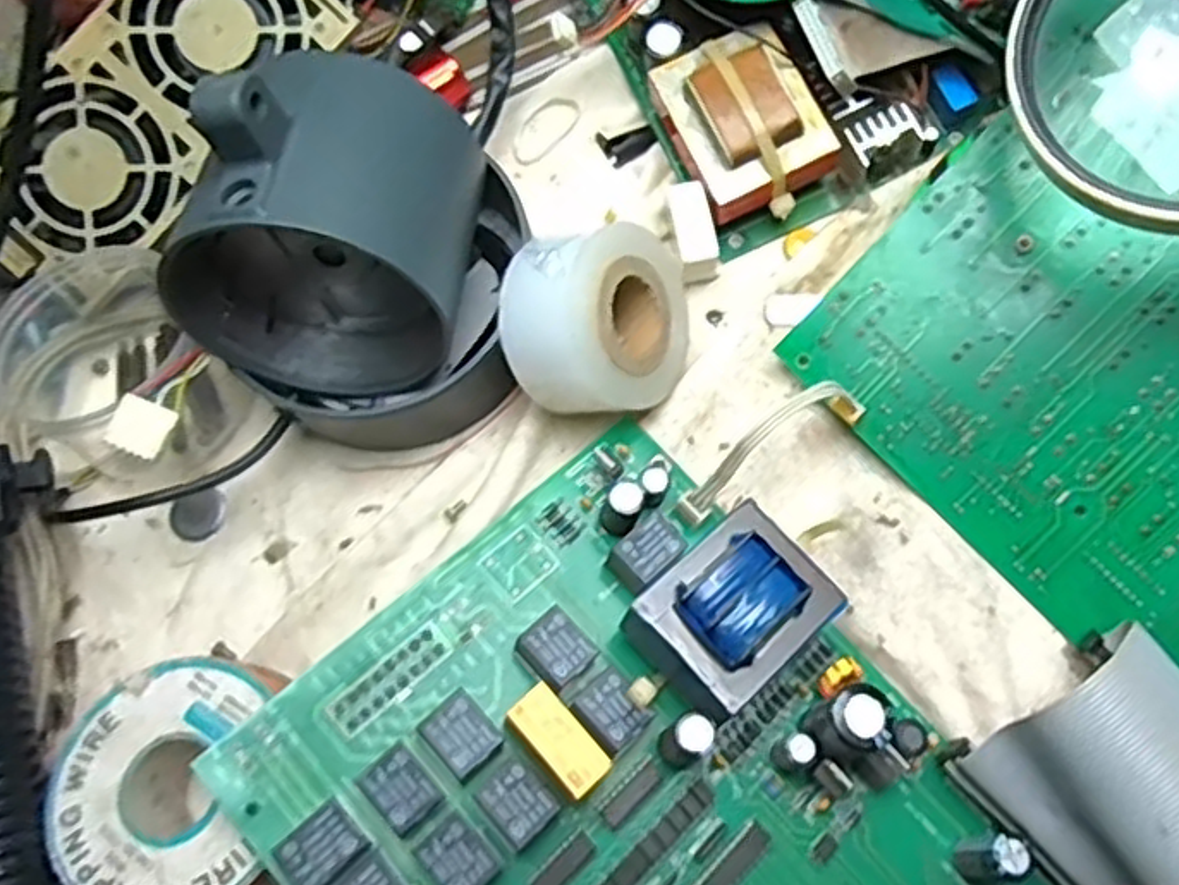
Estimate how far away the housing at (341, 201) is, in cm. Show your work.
Endpoints: (321, 52), (321, 396)
Actual size: about 10.6 cm
Size in pixels = 396 - 52 = 344 px
Focal length: about 970 px
Depth = focal length * actual size / size in pixels = 970 * 10.6 / 344 = 29.9 cm
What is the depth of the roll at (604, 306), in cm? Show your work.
Endpoints: (613, 221), (613, 413)
Actual size: about 6.2 cm
Size in pixels = 413 - 221 = 192 px
Depth = focal length * actual size / size in pixels = 970 * 6.2 / 192 = 31.3 cm
